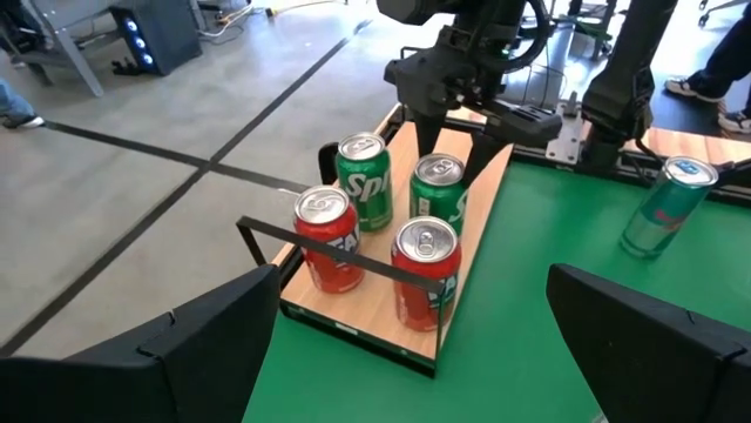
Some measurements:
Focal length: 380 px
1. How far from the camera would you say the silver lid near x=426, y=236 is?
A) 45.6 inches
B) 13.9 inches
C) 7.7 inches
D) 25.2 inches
B)
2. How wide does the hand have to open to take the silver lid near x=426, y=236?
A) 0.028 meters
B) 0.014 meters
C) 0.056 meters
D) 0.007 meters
C)
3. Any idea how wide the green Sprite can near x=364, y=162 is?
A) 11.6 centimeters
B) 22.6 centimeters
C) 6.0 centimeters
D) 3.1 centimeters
C)
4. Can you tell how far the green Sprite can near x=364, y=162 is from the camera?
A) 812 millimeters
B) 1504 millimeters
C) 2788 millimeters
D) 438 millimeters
D)
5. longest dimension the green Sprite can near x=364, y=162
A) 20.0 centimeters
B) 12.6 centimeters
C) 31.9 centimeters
B)
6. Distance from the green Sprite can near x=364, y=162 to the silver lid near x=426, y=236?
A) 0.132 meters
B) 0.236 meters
A)
